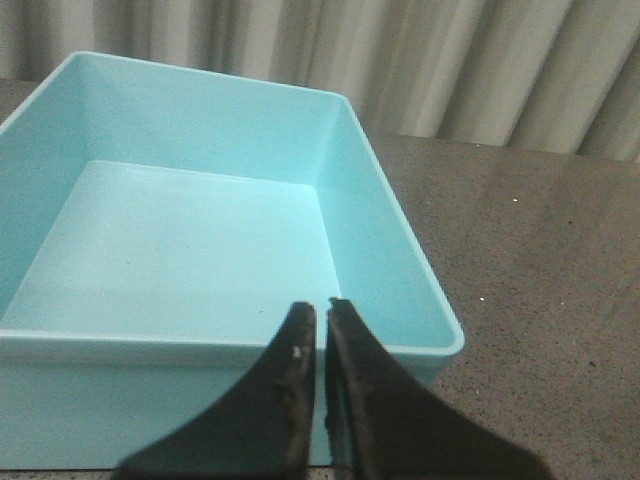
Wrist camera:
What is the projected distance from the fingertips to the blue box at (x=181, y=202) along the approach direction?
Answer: 30.8 centimetres in the pointing direction.
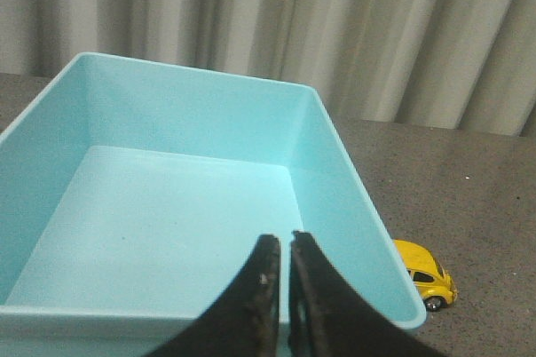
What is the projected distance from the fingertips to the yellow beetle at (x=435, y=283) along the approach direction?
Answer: 19.3 centimetres in the pointing direction.
